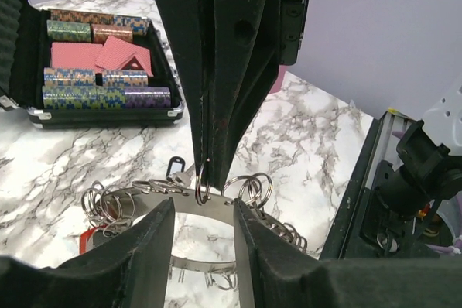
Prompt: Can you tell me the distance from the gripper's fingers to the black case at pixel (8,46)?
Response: approx. 44.3 cm

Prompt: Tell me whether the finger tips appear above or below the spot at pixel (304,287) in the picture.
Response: above

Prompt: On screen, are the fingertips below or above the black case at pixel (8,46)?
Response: below

